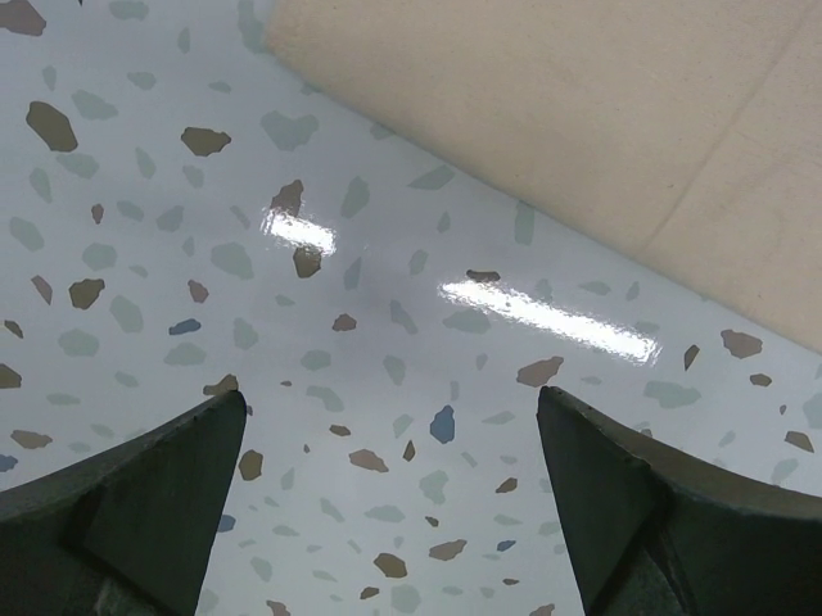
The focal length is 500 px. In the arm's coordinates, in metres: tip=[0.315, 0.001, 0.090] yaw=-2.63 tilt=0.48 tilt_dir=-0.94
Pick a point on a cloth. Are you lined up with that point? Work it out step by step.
Cloth: pixel (578, 116)
Where the gripper would land: (408, 305)
Gap right in the image ≈ 0.064 m
Gap up in the image ≈ 0.078 m
Image right, in the arm's axes = (cos(yaw), sin(yaw)) = (cos(-2.63), sin(-2.63)) = (-0.872, -0.490)
Image up, in the arm's axes = (-sin(yaw), cos(yaw)) = (0.490, -0.872)
Move = gap right * image right + gap up * image up = 0.064 * (-0.872, -0.490) + 0.078 * (0.490, -0.872) = (-0.018, -0.099) m
Goal = tip + move = (0.315, 0.001) + (-0.018, -0.099) = (0.297, -0.098) m
Length of the move = sqrt((-0.018)^2 + (-0.099)^2) = 0.101 m
Lined up (within 0.02 m)? 0.101 >= 0.02, so no
